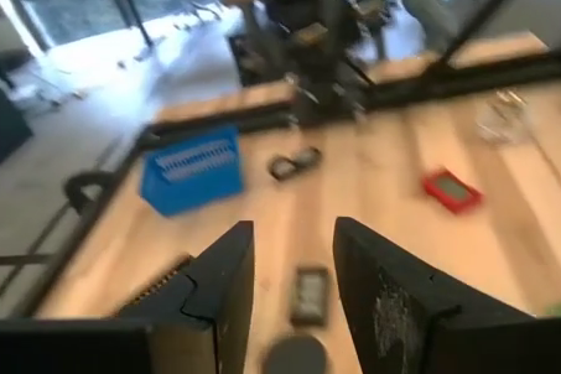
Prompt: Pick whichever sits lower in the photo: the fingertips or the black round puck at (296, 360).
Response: the black round puck at (296, 360)

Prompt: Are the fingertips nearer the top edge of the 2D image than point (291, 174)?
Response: no

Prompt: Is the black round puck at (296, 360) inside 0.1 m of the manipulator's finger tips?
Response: no

